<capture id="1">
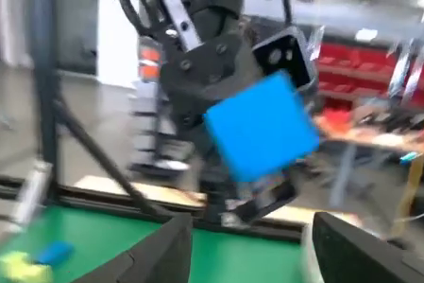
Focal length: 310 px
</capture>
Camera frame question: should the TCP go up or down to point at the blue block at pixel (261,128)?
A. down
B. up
B.
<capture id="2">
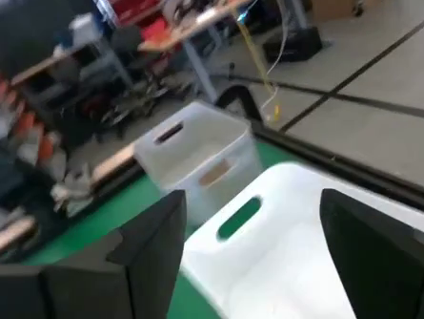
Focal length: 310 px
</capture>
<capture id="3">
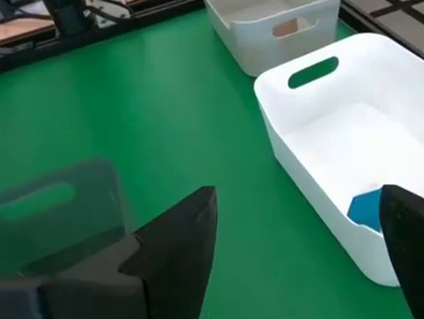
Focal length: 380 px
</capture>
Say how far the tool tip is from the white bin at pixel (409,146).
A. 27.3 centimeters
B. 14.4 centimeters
A.
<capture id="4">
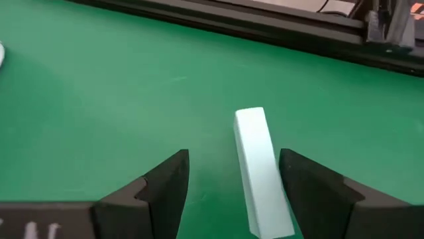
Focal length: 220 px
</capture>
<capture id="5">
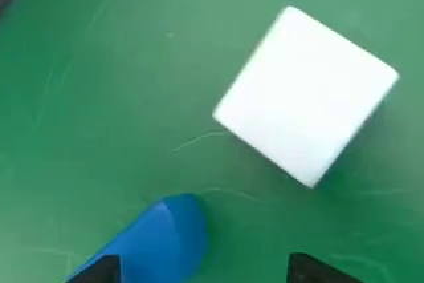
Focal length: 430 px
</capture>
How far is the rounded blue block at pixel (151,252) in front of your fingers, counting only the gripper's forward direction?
1.2 centimeters.
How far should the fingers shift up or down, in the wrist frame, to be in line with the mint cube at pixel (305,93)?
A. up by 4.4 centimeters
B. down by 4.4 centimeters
A.
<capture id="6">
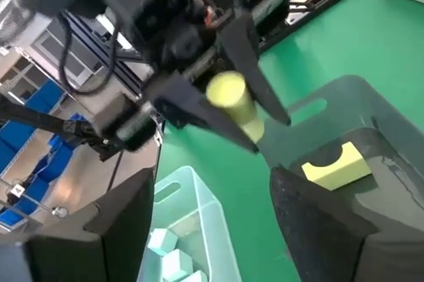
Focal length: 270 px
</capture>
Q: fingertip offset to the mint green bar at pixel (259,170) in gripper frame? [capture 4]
Right by 1.3 centimeters / down by 0.5 centimeters / back by 0.5 centimeters.
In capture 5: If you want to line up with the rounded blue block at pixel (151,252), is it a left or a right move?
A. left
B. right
A.
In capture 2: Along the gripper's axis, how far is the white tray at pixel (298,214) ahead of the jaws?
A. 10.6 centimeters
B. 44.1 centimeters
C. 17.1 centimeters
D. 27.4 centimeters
C.
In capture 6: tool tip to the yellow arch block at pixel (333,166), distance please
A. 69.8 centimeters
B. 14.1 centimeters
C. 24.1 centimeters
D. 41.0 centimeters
C.
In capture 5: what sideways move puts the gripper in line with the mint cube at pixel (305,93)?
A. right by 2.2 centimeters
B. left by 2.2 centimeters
A.
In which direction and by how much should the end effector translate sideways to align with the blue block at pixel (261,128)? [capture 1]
Right by 0.3 centimeters.
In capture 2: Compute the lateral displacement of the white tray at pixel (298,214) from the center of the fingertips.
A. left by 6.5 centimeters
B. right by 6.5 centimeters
B.
